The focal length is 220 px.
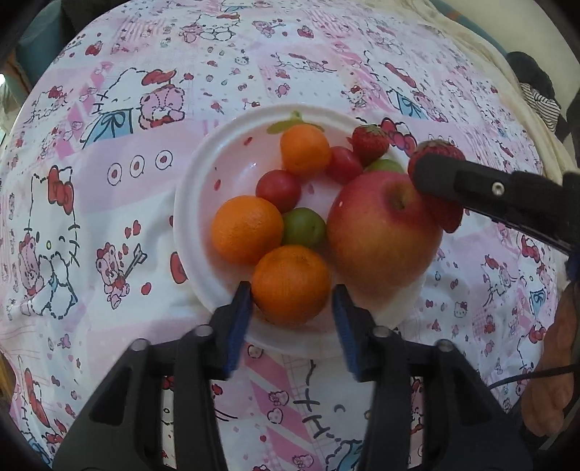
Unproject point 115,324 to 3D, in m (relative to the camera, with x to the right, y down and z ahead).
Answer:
(-0.117, 0.061, 0.105)

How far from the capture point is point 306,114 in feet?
0.583

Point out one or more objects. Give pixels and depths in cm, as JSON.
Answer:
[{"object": "big red apple", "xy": [381, 232], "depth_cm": 10.9}, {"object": "green plum", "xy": [303, 228], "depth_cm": 14.1}, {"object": "small tangerine", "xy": [305, 149], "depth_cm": 14.7}, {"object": "small strawberry", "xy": [369, 139], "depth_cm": 16.4}, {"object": "pink cartoon-print cloth", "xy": [108, 202], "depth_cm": 12.7}]

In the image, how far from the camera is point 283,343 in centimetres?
12.0

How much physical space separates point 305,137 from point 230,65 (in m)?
0.145

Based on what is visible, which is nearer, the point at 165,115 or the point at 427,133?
the point at 165,115

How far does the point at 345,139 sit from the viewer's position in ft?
0.618

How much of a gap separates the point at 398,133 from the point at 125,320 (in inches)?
11.32

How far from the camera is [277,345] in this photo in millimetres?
118

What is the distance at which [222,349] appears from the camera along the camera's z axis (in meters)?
0.070

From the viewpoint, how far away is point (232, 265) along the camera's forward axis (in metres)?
0.140

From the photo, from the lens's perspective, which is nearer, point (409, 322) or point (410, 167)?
point (410, 167)

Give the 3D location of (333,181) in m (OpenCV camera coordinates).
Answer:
(0.036, -0.043, 0.183)

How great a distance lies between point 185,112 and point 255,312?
166 millimetres

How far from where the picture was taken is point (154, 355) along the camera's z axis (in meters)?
0.063

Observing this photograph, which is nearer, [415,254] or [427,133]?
[415,254]

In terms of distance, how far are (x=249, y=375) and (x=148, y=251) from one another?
109mm

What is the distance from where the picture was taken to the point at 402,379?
0.165 ft
